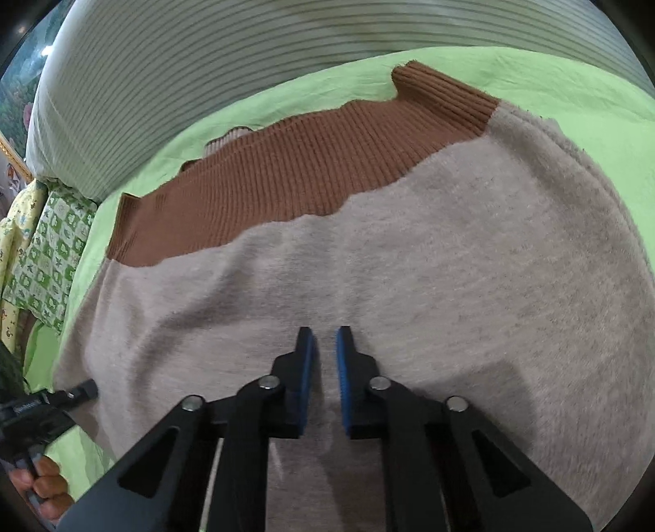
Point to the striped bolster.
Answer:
(245,52)

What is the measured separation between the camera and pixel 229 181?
0.171 meters

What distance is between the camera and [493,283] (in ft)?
0.293

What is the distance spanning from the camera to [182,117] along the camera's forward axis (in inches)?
8.68

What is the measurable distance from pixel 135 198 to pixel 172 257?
5.90 inches

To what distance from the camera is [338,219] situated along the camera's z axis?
0.130m

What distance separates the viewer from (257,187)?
0.158m

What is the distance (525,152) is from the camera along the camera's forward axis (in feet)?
0.302

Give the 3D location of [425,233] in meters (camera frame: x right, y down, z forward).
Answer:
(0.046, -0.018, 0.110)

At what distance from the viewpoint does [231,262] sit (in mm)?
136

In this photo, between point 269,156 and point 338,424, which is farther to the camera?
point 269,156

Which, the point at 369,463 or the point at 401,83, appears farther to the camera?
the point at 401,83

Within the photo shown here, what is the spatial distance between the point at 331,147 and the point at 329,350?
0.121 metres

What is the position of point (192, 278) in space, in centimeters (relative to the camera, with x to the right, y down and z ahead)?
(-8.6, 0.4, 14.7)

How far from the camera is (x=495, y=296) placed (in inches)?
3.43

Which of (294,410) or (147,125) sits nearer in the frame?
(294,410)

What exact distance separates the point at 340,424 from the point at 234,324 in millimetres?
74

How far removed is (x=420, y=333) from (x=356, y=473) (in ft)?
0.213
